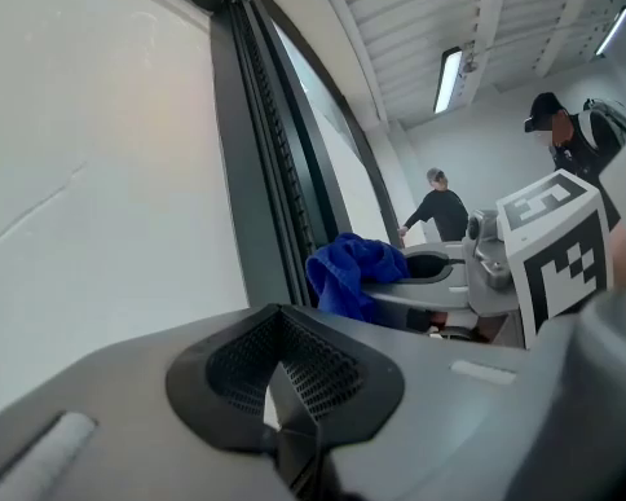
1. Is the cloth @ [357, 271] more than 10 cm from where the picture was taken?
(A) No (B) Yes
B
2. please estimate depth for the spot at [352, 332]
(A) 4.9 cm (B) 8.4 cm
B
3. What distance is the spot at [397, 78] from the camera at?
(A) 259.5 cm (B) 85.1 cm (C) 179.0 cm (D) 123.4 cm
C
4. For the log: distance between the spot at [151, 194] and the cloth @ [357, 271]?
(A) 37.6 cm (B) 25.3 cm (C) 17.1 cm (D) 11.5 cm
C
